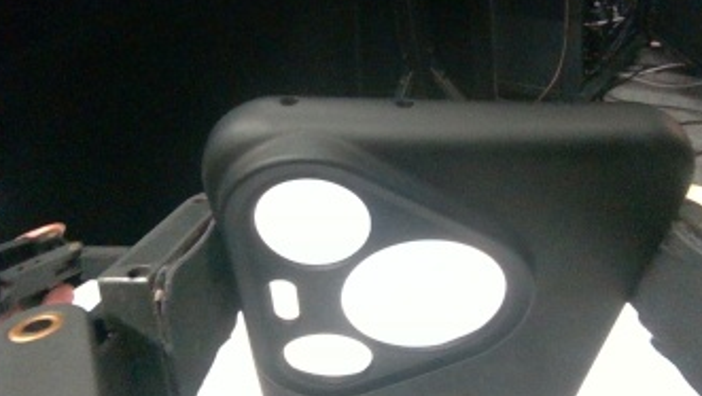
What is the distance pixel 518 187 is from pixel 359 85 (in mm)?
1515

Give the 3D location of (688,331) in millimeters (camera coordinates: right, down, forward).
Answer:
(55, 22, 72)

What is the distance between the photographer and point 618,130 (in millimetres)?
67

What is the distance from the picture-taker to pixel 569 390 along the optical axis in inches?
3.75

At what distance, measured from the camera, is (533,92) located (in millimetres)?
1513

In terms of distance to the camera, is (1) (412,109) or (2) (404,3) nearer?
(1) (412,109)

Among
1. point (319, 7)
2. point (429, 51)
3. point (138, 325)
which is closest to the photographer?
point (138, 325)

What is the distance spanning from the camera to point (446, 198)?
0.233ft

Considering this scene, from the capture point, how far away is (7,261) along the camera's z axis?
31.0 centimetres

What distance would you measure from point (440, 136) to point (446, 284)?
0.088ft

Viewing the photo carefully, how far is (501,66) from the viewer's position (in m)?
1.506

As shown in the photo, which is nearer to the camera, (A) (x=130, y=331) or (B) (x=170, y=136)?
(A) (x=130, y=331)

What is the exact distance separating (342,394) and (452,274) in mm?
37

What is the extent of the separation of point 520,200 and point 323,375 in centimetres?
5.2

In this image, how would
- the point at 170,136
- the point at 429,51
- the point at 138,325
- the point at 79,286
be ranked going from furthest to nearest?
1. the point at 429,51
2. the point at 170,136
3. the point at 79,286
4. the point at 138,325

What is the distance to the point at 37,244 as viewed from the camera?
32.6 centimetres

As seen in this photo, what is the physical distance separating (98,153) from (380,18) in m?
0.928

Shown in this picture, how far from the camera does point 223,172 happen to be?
0.073 metres

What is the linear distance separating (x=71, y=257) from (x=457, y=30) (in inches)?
54.51

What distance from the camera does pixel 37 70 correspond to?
850mm

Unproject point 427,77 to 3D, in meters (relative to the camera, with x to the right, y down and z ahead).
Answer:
(0.267, -0.420, 1.575)

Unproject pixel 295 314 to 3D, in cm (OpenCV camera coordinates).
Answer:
(-1.0, 2.1, 8.5)

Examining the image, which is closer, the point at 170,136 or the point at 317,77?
the point at 170,136
